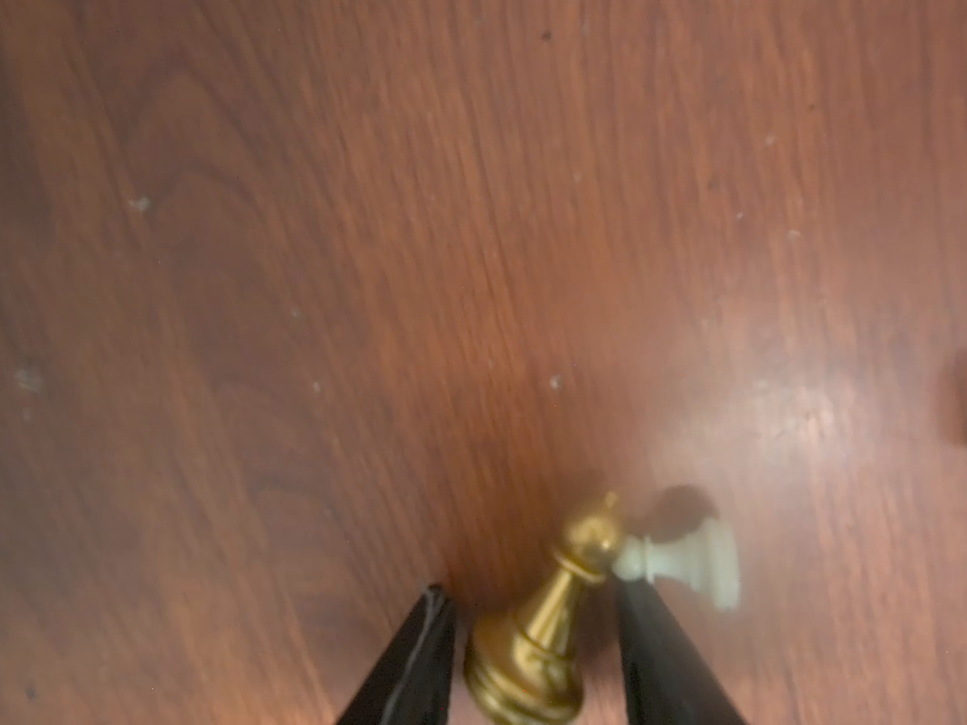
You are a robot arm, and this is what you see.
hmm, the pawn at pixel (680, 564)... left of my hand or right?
right
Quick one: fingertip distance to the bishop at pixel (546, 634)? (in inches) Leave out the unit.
0.3
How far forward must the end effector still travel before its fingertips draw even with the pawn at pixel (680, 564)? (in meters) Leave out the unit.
0.006
